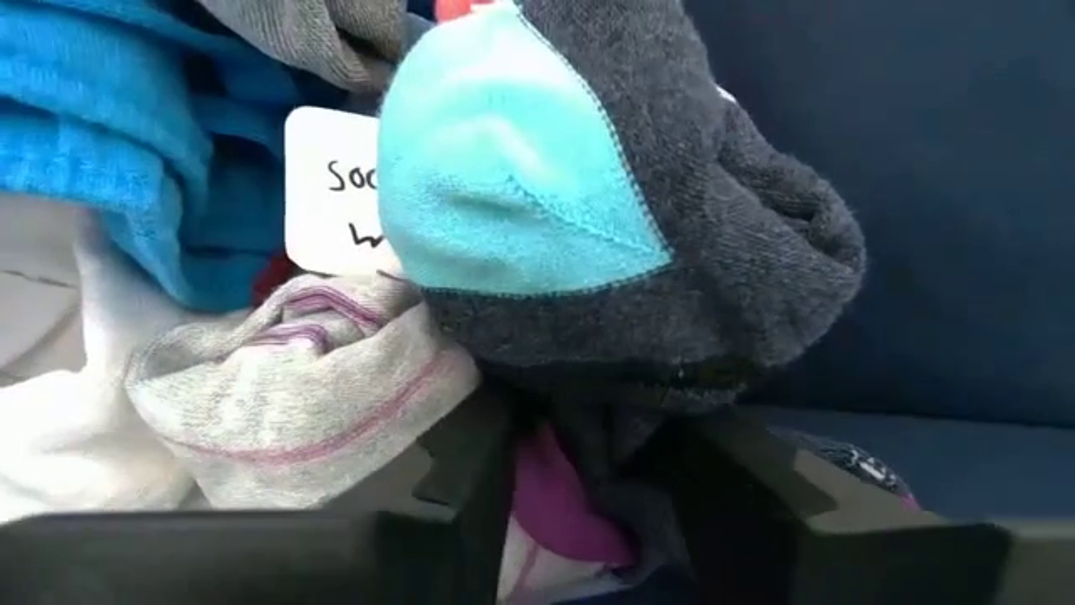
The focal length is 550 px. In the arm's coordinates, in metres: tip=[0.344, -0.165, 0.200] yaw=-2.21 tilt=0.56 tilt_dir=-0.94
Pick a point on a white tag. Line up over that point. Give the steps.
White tag: at (360, 249)
Going straight down, the gripper lands at: (591, 399)
Gap right in the image ≈ -0.045 m
Gap up in the image ≈ 0.027 m
Image right, in the arm's axes = (cos(yaw), sin(yaw)) = (cos(-2.21), sin(-2.21)) = (-0.597, -0.803)
Image up, in the arm's axes = (-sin(yaw), cos(yaw)) = (0.803, -0.597)
Move = gap right · image right + gap up · image up = -0.045 · (-0.597, -0.803) + 0.027 · (0.803, -0.597) = (0.049, 0.020) m
New position = tip + move = (0.344, -0.165) + (0.049, 0.020) = (0.393, -0.145) m
Distance to move = √(0.049² + 0.020²) = 0.053 m
Lined up already (within 0.02 m)? 0.053 ≥ 0.02, so no
